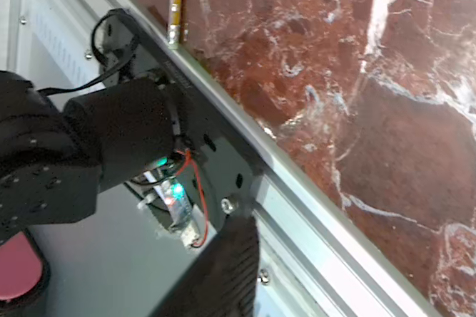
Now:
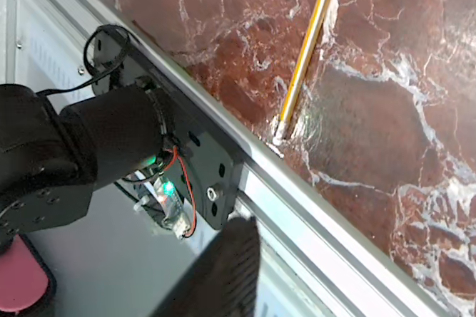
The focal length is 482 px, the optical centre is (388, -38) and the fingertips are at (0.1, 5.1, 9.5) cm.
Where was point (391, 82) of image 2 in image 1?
[447, 107]
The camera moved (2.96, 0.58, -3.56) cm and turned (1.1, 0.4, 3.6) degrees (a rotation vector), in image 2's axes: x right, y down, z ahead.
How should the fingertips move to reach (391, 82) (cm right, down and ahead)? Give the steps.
Same point in image 1: (447, 107)
Lens distortion: small
With the camera's turn undone = (447, 107) rotated by (-1.1, -0.4, -3.6) degrees = (453, 113)
Disparity in x = 453 − 391 = 62 px
Pixels from centre = 453 − 388 = 65 px
Depth = (focal length × move right − pixels from centre × move ahead) ÷ disparity = (482 × 2.96 − 65 × (-3.56)) ÷ 62 = (1426.72 − (-231.4)) ÷ 62 = 1658.12 ÷ 62 = 26.7 cm
Right of the camera ≈ 0.2 cm
Down from the camera ≈ 6.2 cm
Offset = (right, down, depth) − fingertips = (0.2, 6.2, 26.7) − (0.1, 5.1, 9.5) = (0.1, 1.1, 17.2) cm
Is that point where the fingertips would close? no
